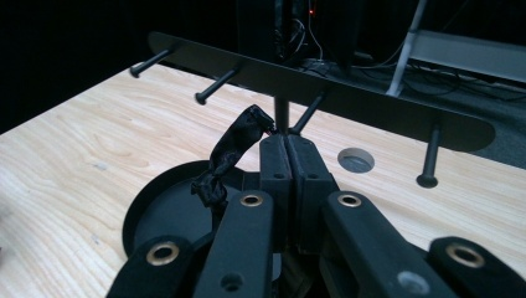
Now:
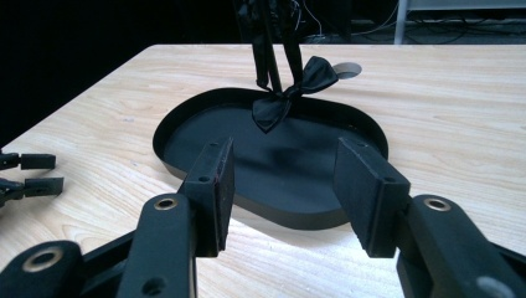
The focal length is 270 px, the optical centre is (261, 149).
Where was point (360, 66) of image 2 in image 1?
[372, 157]
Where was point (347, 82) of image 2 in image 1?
[358, 178]
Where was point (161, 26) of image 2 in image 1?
[158, 24]
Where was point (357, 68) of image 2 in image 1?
[369, 158]
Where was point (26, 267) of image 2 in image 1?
on the gripper
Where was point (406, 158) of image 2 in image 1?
out of view
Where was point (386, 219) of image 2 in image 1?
on the gripper
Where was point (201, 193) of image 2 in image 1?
on the gripper
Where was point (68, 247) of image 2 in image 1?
on the gripper
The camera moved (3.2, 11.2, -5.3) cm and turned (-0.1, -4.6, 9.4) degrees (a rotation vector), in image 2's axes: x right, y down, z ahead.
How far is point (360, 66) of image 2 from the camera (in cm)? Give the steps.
In image 1: (372, 157)
Lens distortion: small
With the camera's turn undone = (372, 157) rotated by (0.1, 4.6, -9.4) degrees = (398, 136)
Shift in y = 136 − 66 = 70 px
Pixels from centre = 136 − 149 = -13 px
Depth = (focal length × move down − pixels from centre × move ahead) / shift = (270 × 11.2 − (-13) × (-5.3)) / 70 = (3024 − 68.9) / 70 = 2955.1 / 70 = 42.2 cm
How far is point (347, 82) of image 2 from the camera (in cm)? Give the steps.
In image 1: (358, 178)
Lens distortion: small
With the camera's turn undone = (358, 178) rotated by (0.1, 4.6, -9.4) degrees = (387, 160)
Shift in y = 160 − 82 = 78 px
Pixels from centre = 160 − 149 = 11 px
Depth = (focal length × move down − pixels from centre × move ahead) / shift = (270 × 11.2 − 11 × (-5.3)) / 78 = (3024 − (-58.3)) / 78 = 3082.3 / 78 = 39.5 cm
